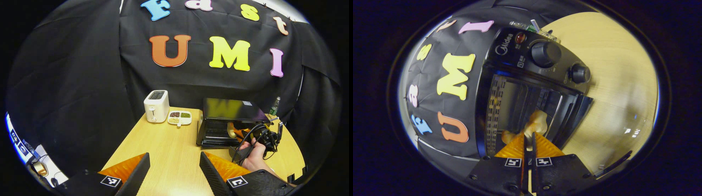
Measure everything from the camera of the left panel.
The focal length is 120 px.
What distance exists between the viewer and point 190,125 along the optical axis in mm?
639

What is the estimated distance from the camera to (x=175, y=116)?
704 mm

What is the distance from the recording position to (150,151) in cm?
45.4

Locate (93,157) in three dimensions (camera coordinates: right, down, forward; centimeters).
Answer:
(-61.9, 48.3, 57.5)

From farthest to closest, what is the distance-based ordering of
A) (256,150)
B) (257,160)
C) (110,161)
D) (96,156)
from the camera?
(96,156)
(110,161)
(256,150)
(257,160)

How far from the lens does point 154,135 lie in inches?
22.02

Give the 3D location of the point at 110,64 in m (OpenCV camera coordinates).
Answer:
(-0.447, -0.276, 0.672)

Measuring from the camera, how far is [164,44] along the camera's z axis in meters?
0.747

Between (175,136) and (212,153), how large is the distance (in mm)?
211

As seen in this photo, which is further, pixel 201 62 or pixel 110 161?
pixel 201 62

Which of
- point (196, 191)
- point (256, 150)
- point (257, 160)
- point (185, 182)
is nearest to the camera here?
point (257, 160)

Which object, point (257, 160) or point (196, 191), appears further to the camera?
point (196, 191)

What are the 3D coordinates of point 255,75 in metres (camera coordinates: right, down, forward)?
(0.642, -0.222, 0.718)

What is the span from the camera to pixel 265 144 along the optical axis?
21.6cm

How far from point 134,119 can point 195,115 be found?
568mm

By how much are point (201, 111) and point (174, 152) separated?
42.2cm

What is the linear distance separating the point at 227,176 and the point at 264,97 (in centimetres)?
100.3

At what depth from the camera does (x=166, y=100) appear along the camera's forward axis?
706 millimetres

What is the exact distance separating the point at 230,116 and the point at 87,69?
0.819 m

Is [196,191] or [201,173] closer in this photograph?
[196,191]

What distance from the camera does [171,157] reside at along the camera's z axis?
1.385 ft

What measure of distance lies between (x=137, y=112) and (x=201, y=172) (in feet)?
2.589

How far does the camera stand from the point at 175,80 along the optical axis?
846 mm
